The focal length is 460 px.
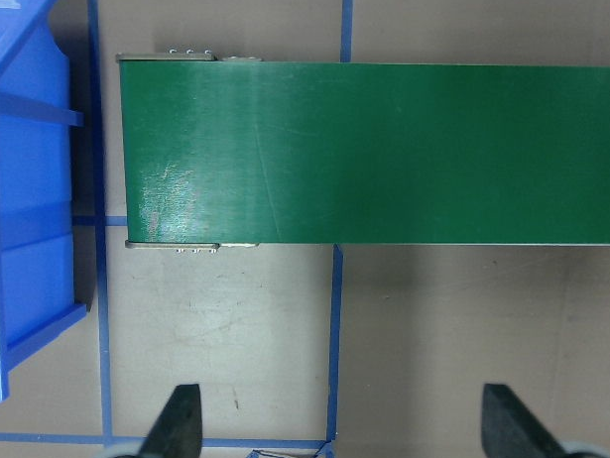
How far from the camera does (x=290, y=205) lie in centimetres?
39.0

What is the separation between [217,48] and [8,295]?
0.279 meters

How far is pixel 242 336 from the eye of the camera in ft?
1.569

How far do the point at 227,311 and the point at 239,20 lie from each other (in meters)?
0.286

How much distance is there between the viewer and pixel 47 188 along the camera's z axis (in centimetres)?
40.6

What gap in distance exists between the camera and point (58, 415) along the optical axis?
0.490m

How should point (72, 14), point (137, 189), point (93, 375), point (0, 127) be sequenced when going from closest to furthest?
point (0, 127), point (137, 189), point (72, 14), point (93, 375)

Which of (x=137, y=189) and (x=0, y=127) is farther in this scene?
(x=137, y=189)

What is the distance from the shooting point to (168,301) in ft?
1.550

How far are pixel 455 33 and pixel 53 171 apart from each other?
0.393m

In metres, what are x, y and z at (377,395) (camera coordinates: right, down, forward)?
(0.077, 0.176, 0.488)

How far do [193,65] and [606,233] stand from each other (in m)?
0.376

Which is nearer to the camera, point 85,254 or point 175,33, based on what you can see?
point 175,33

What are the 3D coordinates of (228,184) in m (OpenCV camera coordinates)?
(-0.064, -0.037, 0.387)

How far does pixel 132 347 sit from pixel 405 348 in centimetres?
28.4

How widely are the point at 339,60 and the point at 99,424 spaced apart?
0.450 metres

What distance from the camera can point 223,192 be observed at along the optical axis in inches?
15.29

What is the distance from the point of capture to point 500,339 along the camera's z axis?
480mm

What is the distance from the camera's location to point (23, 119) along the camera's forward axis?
360 millimetres

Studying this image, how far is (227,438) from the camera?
494 millimetres

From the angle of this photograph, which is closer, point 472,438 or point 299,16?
point 299,16

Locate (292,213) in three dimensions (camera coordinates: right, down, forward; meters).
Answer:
(-0.011, -0.013, 0.391)

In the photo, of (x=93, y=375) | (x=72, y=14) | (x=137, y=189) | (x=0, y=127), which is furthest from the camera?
(x=93, y=375)
